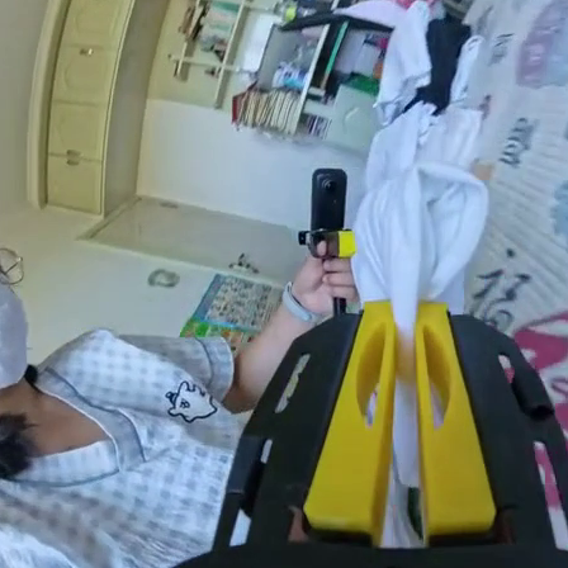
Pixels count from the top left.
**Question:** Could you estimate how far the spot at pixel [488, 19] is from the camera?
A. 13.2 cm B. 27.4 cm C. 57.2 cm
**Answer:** C

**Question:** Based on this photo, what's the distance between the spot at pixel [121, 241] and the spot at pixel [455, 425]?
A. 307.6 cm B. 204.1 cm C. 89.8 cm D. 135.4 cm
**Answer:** A

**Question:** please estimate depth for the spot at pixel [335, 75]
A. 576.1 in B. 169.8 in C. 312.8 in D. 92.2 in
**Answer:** D

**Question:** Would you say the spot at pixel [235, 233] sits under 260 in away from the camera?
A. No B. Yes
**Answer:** B

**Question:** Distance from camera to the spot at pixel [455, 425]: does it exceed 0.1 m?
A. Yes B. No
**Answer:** B

